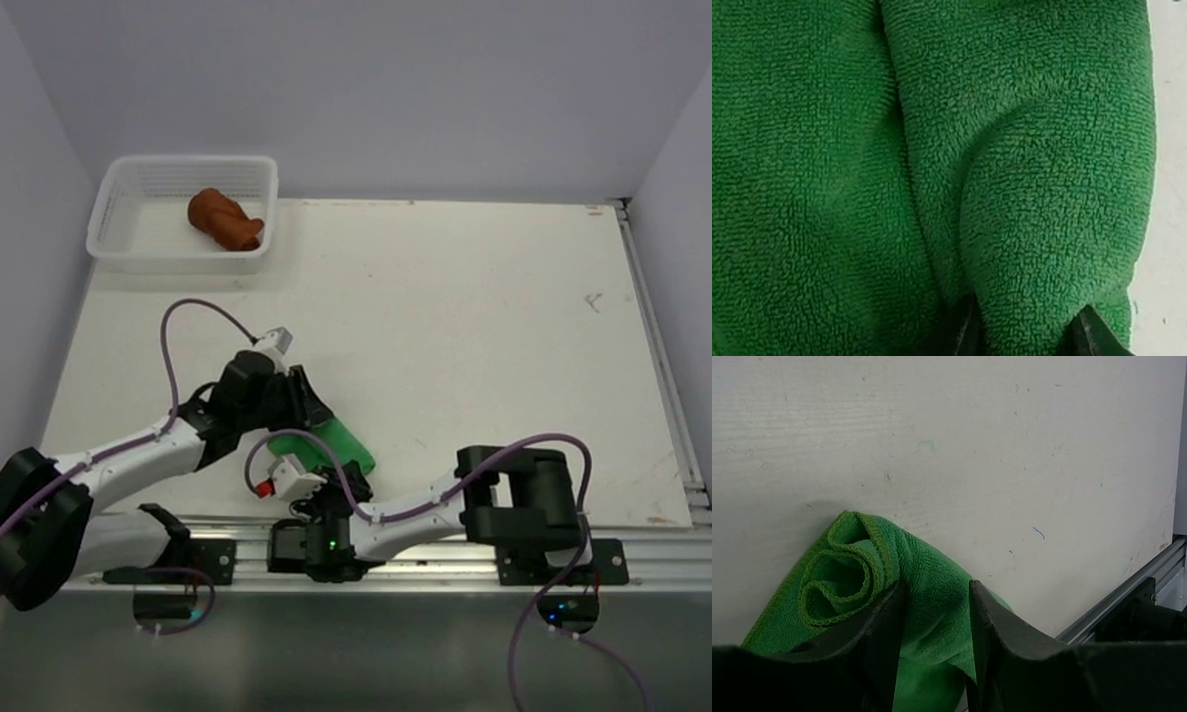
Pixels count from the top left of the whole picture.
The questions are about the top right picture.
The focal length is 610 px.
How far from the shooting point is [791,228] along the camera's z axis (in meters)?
0.14

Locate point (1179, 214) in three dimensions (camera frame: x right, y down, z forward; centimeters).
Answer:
(9.7, 1.5, 24.6)

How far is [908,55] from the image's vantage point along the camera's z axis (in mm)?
149

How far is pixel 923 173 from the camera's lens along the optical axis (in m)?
0.15

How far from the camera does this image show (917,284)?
15.1cm

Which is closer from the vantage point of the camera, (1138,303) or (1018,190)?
(1018,190)

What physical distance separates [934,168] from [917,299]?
0.109 feet

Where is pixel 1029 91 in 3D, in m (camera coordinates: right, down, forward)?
(0.018, -0.019, 0.139)

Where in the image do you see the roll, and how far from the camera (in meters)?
(1035,168), 0.135 meters

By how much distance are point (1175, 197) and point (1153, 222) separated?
0.02 metres

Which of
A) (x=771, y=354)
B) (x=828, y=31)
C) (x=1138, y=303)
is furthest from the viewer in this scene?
(x=1138, y=303)

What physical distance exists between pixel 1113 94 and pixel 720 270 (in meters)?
0.09

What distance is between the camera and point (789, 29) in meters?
0.14

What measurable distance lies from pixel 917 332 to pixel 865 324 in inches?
0.57

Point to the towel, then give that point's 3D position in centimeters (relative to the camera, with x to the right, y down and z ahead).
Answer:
[741, 125], at (-4.3, -1.1, 13.5)

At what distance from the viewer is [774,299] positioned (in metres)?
0.13

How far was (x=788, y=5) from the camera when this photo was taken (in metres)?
0.15

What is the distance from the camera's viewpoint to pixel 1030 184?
134 millimetres

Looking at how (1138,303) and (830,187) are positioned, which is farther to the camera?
(1138,303)
